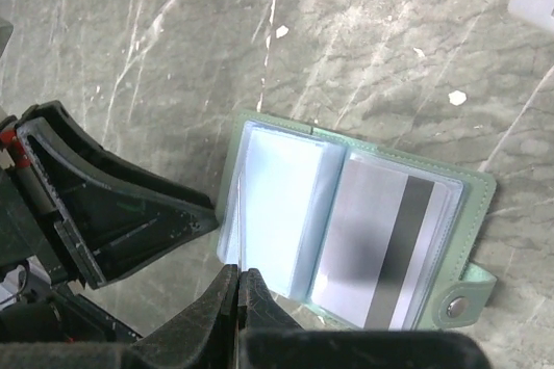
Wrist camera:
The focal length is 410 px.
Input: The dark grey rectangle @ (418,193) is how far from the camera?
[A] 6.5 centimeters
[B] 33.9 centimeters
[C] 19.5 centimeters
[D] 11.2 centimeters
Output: C
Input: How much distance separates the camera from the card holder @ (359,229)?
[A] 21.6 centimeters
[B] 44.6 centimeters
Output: A
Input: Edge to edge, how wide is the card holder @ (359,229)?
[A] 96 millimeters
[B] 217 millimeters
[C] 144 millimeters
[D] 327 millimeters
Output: A
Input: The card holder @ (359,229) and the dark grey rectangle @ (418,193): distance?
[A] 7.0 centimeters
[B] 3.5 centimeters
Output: B
